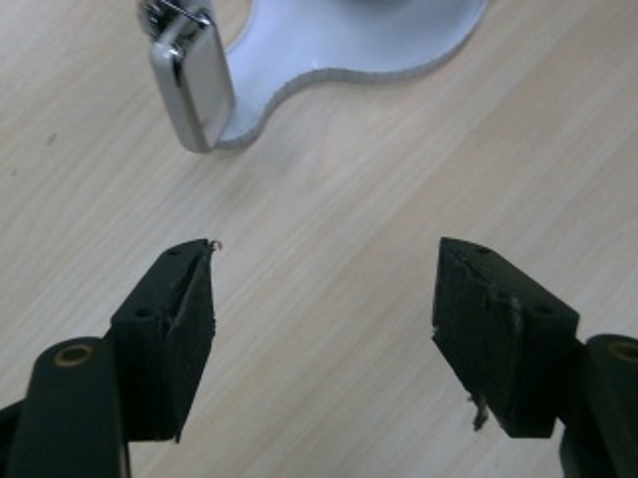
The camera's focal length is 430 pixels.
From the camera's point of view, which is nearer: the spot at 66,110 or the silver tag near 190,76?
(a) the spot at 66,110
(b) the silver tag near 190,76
(b)
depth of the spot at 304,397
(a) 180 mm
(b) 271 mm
(b)
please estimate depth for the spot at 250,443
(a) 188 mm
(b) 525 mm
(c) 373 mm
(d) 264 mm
(d)
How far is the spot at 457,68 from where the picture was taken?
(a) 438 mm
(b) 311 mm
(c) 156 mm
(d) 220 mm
(b)
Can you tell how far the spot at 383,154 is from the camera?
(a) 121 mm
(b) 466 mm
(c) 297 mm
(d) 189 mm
(c)
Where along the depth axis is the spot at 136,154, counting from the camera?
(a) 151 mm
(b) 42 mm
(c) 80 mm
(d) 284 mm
(d)
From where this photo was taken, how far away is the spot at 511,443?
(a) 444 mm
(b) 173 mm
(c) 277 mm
(c)
